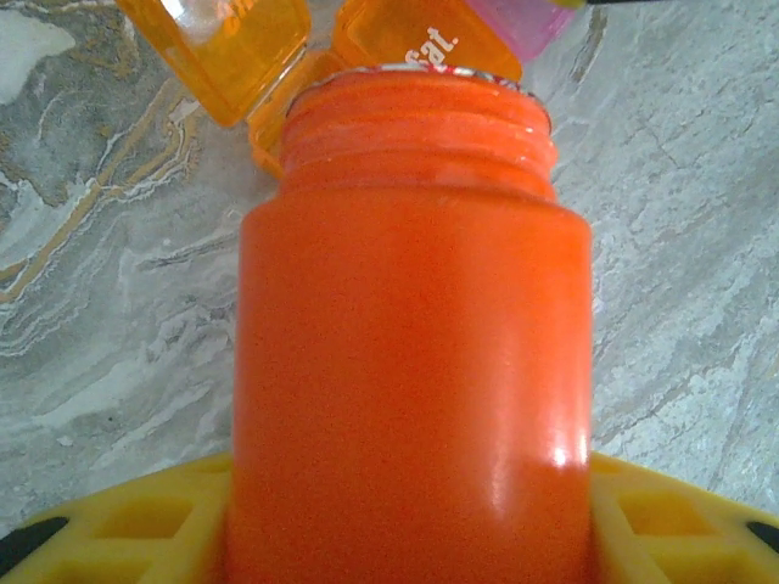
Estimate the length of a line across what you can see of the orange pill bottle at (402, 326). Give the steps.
Physical size ≈ 4.8 cm
Endpoints: (239, 326), (590, 326)
Apparent size = 590 - 239 = 351 px
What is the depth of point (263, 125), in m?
0.100
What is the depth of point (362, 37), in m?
0.101
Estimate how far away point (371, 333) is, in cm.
5.4
